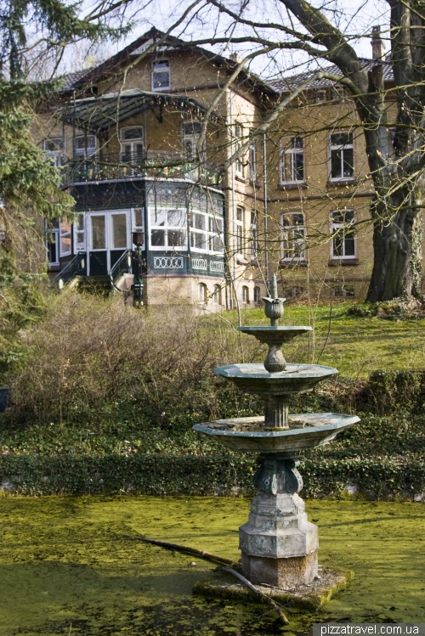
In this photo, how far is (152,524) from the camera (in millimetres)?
9461

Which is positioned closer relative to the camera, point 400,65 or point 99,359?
point 99,359

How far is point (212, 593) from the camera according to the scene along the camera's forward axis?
6.62m

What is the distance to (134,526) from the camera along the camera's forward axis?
368 inches

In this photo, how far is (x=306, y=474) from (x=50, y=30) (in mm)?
10621

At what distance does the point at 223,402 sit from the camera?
1355 cm

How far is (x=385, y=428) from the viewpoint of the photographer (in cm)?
1223

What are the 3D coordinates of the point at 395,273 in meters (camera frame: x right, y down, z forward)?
(4.60, -1.11, 18.95)

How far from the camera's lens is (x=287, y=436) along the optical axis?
249 inches

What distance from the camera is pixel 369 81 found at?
60.7ft

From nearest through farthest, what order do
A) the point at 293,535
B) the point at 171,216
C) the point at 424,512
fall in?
the point at 293,535
the point at 424,512
the point at 171,216

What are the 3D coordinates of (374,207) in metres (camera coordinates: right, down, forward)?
(2.43, -1.66, 11.34)

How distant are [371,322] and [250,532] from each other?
11833mm

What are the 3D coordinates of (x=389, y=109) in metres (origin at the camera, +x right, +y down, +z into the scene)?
(7.04, -8.27, 29.97)

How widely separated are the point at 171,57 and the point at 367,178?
22275 mm

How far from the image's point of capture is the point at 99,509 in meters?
10.4

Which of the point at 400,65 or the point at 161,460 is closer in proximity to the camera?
the point at 161,460

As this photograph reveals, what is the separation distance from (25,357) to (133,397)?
220 centimetres

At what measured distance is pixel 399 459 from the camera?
10.9m

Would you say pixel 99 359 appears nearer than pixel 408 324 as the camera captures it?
Yes

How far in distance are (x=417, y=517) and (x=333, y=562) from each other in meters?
2.31

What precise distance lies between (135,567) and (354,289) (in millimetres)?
24034

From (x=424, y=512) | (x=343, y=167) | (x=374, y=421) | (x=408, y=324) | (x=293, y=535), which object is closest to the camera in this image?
(x=293, y=535)
